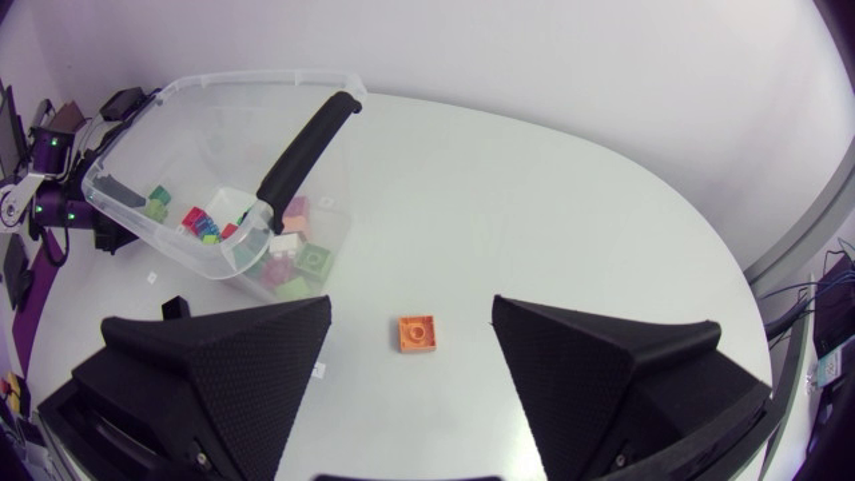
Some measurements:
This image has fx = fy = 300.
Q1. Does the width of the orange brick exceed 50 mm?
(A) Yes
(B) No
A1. (B) No

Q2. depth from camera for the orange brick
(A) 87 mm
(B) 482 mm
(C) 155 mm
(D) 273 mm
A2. (D) 273 mm

